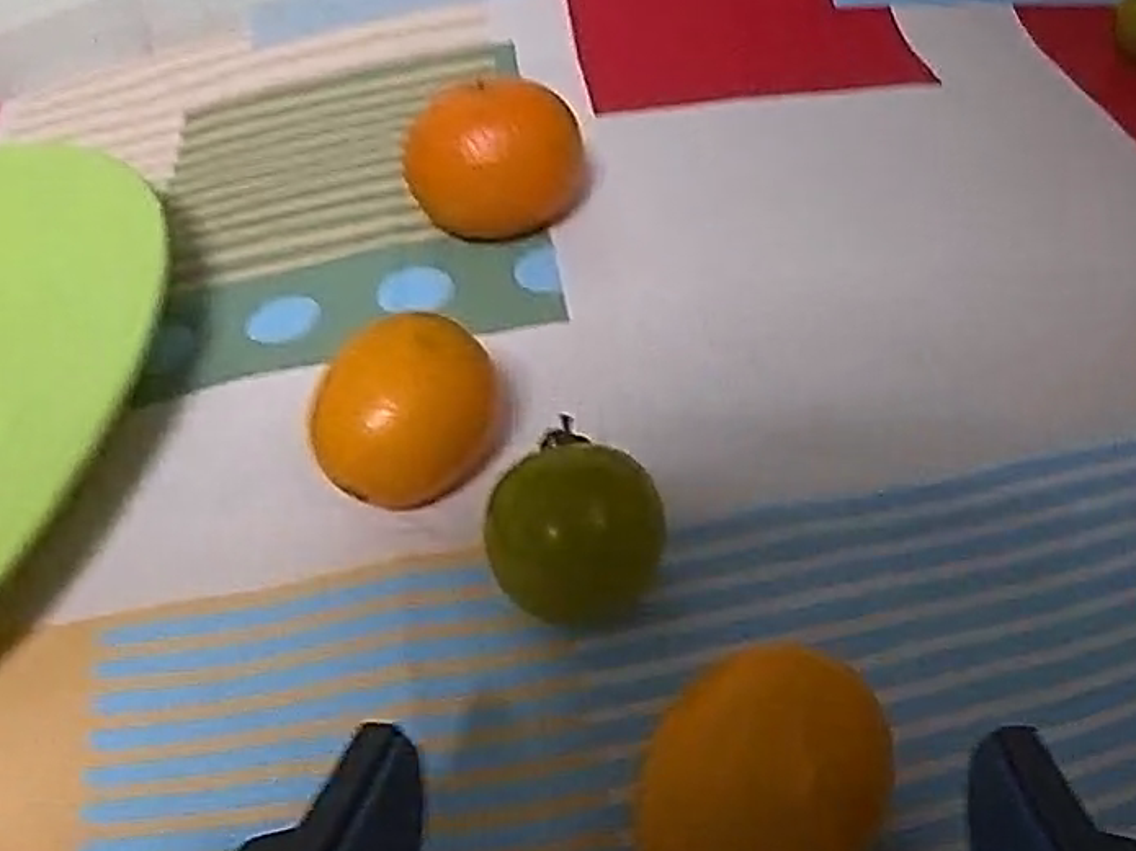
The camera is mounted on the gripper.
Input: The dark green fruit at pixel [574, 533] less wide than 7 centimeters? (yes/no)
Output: yes
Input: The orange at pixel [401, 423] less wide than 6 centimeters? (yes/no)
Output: yes
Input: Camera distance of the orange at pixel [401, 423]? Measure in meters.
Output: 0.160 meters
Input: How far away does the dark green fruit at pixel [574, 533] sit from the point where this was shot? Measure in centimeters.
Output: 14.6 centimeters
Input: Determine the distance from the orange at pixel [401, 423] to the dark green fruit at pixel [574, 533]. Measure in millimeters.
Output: 38 millimeters
